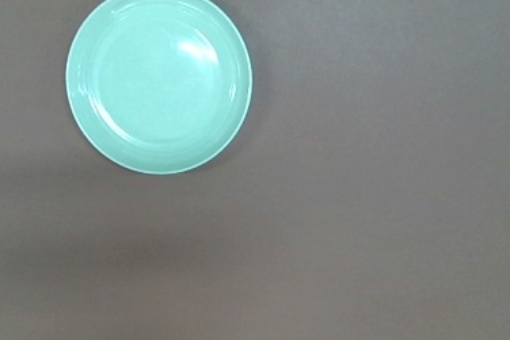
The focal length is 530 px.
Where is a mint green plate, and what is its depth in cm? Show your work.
Position in the image: (160, 80)
Edge pixels: (65, 79), (252, 79)
Apparent size = 252 - 65 = 187 px
Physical size: about 19.9 cm
Depth = focal length * physical size / apparent size = 530 * 19.9 / 187 = 56.4 cm
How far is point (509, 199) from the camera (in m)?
0.594
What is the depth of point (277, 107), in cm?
58.1
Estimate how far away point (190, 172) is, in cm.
59.9
